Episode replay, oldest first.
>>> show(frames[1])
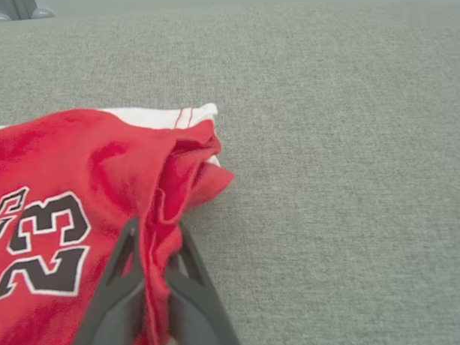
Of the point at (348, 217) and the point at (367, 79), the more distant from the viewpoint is the point at (367, 79).
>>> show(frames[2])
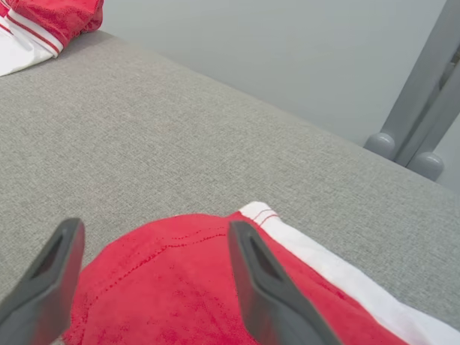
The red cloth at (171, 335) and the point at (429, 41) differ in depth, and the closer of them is the red cloth at (171, 335).
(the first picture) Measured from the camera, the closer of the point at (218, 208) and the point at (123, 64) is the point at (218, 208).
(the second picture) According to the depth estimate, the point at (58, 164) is 0.257 meters from the camera.
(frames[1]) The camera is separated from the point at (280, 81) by 0.248 meters.
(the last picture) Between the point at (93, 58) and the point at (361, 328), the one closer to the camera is the point at (361, 328).
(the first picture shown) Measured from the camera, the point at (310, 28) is 0.299 meters away.
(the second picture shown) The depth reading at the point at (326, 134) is 0.365 meters.
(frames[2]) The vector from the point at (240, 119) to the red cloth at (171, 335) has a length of 0.243 meters.
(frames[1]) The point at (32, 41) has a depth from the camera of 0.264 meters.
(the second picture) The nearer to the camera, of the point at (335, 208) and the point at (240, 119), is the point at (335, 208).
